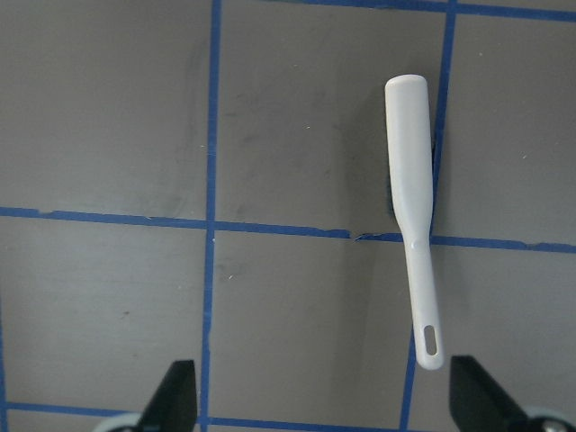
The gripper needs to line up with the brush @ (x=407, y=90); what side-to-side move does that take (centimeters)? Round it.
Right: 9cm
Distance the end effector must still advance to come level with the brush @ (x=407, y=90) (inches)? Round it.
Approximately 9in
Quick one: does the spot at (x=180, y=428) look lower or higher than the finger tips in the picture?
Lower
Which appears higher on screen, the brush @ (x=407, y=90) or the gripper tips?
The brush @ (x=407, y=90)
